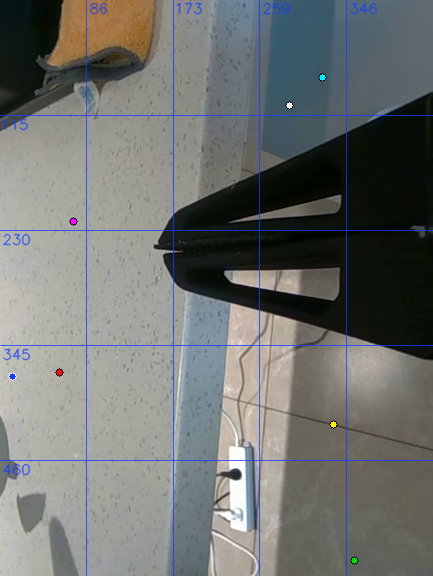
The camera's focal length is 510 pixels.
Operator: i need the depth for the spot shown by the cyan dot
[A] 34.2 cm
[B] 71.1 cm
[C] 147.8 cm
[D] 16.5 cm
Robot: [B] 71.1 cm
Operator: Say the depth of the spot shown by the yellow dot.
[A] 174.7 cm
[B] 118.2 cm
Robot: [B] 118.2 cm
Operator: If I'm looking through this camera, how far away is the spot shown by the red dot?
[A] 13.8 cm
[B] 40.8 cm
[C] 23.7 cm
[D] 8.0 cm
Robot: [B] 40.8 cm
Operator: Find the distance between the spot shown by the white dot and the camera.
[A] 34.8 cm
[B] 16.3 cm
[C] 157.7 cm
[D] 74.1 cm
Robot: [D] 74.1 cm
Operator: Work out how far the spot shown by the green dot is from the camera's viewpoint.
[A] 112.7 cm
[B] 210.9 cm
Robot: [A] 112.7 cm
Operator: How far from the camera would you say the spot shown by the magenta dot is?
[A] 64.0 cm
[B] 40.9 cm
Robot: [B] 40.9 cm
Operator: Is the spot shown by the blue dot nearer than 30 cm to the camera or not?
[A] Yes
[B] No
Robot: [B] No
